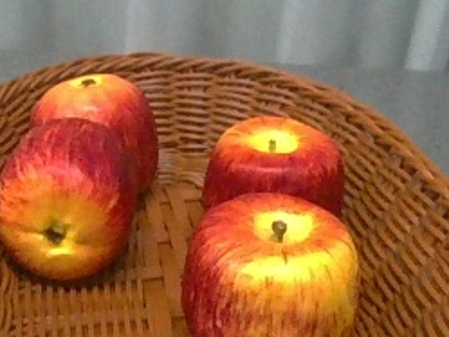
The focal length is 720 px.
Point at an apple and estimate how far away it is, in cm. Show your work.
Location: (271, 280)
Opposite edges: (183, 290), (357, 290)
Span in the image = 357 - 183 = 174 px
True span ≈ 6.6 cm
Depth = focal length × true span / span in the image = 720 × 6.6 / 174 = 27.3 cm
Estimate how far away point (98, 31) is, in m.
0.675
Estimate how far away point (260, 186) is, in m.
0.321
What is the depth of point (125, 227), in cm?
33.1
